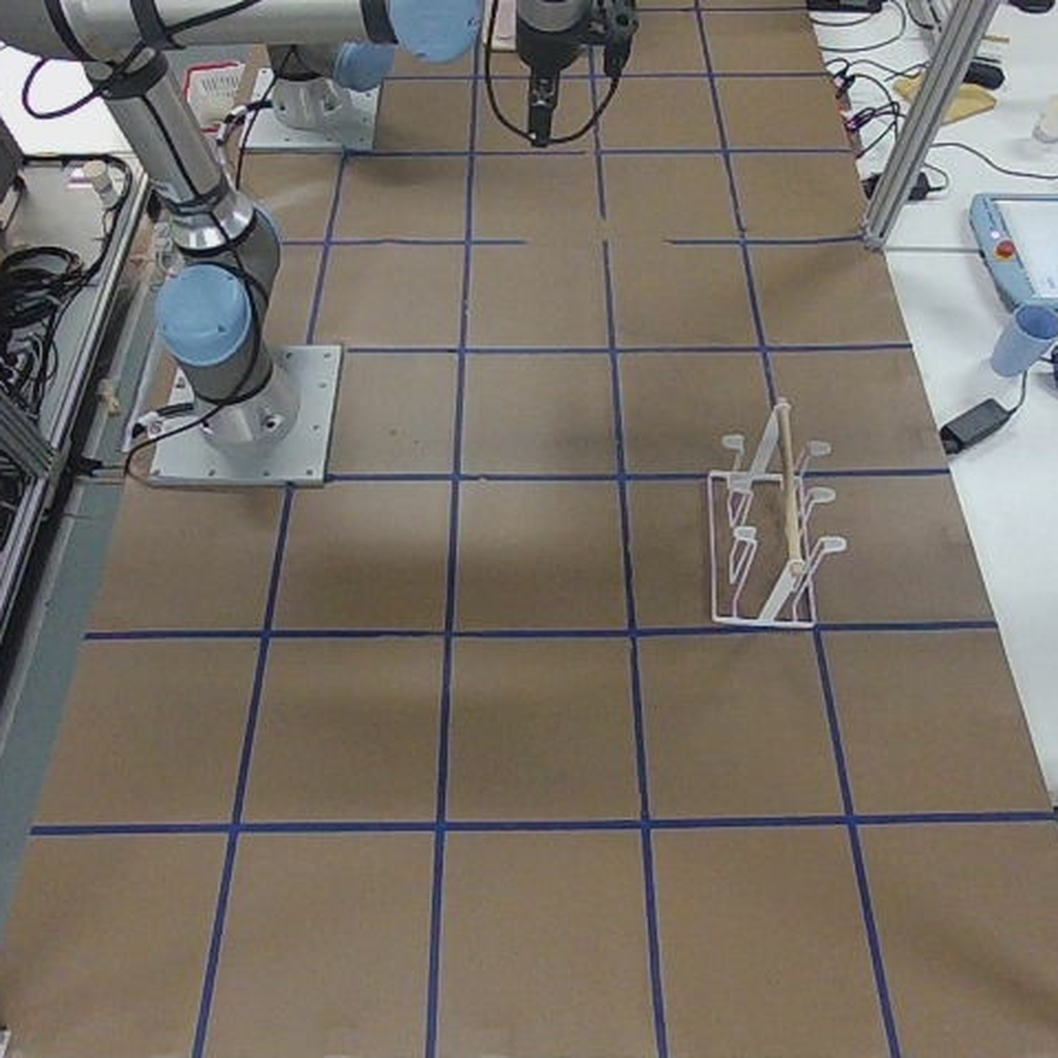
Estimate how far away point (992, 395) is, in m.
1.331
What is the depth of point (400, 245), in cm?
141.0
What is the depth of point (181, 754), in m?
0.985
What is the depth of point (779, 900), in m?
0.901
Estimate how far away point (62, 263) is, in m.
2.300
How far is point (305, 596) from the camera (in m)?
1.089
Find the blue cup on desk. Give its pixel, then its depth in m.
(1034, 327), 1.312 m
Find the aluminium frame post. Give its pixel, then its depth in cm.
(957, 49), 110.7 cm
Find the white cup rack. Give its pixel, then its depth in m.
(765, 556), 1.110 m
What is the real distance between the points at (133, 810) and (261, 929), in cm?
21.1
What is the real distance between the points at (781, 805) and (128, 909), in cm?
74.7
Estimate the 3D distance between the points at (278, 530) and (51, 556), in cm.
124.4
